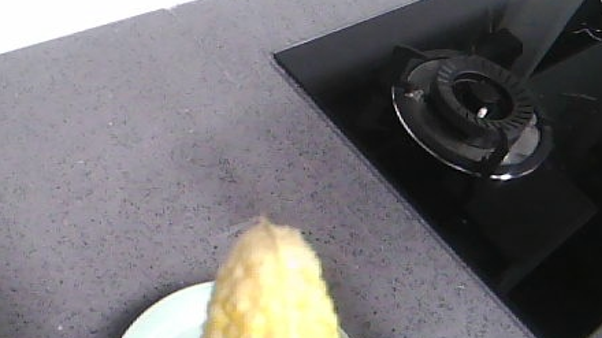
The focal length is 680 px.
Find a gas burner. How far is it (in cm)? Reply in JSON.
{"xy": [463, 107], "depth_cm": 66.0}
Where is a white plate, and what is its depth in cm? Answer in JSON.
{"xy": [162, 337], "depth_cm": 46.4}
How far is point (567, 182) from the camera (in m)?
0.678
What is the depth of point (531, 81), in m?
0.766
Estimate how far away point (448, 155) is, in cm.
64.6
